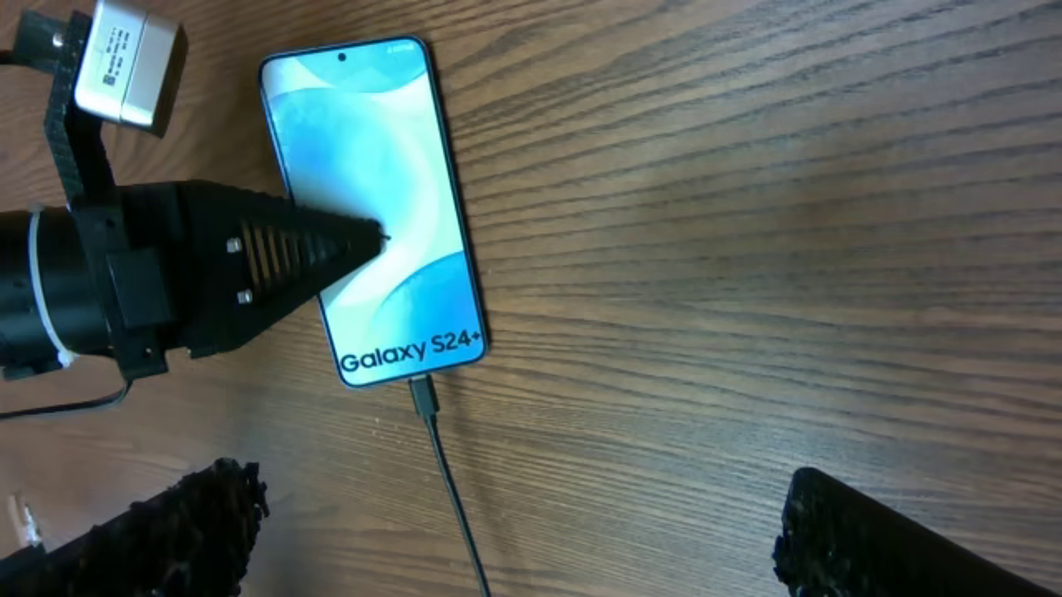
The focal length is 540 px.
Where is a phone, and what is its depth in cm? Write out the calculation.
Position in the image: (352, 92)
Endpoints: (339, 45), (414, 375)
Size in pixels = sqrt((414 - 339)^2 + (375 - 45)^2) = 338 px
Real size: about 15.6 cm
Distance = focal length * real size / size in pixels = 540 * 15.6 / 338 = 24.9 cm
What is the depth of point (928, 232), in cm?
18.0
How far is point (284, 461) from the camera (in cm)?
40.2
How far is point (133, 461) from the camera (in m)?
0.526
